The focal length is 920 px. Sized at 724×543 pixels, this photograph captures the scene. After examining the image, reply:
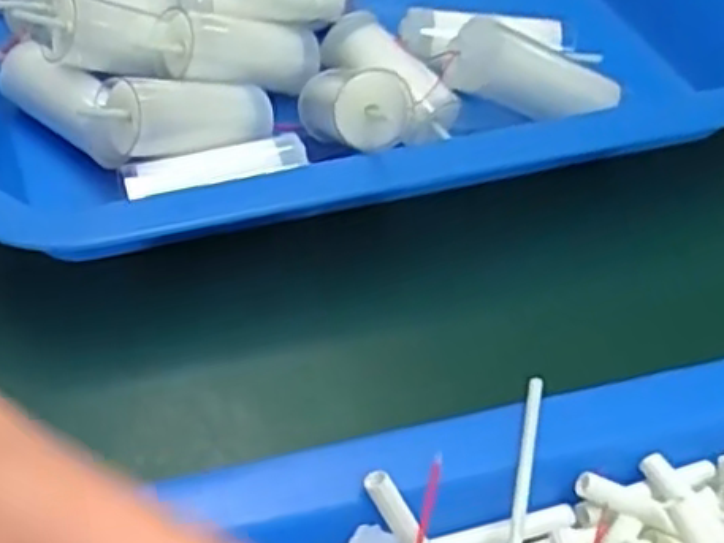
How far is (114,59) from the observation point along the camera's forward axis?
10.25 inches

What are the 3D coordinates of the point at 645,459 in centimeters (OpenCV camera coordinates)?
(5.5, 3.8, 19.8)

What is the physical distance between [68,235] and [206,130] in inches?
2.28

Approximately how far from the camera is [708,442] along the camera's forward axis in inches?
8.05

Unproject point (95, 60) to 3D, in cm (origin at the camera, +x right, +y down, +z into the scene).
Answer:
(-7.8, -6.1, 26.1)

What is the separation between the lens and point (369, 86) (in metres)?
0.242

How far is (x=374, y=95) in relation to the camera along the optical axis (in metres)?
0.244

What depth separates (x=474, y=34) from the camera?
280 millimetres

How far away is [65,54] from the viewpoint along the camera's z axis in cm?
26.0

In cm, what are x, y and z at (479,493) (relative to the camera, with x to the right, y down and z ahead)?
(2.2, 4.4, 18.7)

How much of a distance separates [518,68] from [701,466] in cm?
12.5

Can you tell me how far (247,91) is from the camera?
0.890 ft

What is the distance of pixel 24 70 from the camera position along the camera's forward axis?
27.1cm

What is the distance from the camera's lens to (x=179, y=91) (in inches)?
9.80
